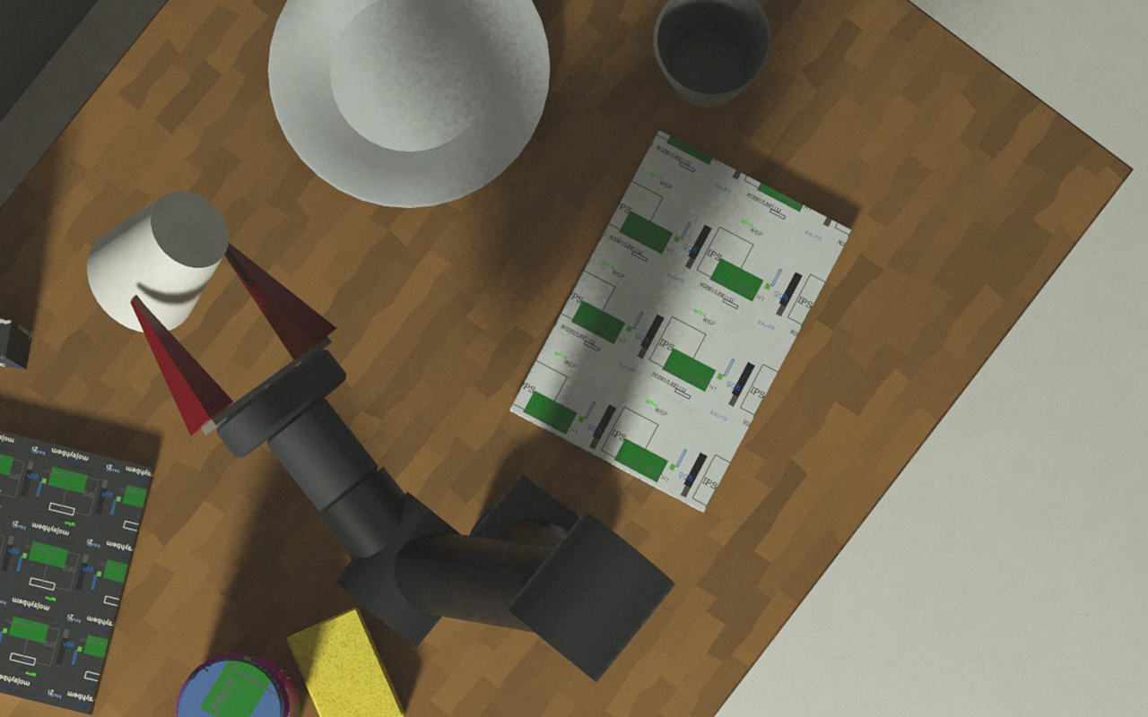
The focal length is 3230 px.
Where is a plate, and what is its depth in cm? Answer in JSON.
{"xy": [408, 92], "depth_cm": 248.5}
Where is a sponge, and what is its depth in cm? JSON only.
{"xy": [344, 669], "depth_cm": 241.6}
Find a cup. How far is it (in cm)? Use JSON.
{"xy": [711, 47], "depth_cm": 248.7}
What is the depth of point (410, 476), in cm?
245.8
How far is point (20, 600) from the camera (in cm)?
243.3
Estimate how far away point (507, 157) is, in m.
2.46
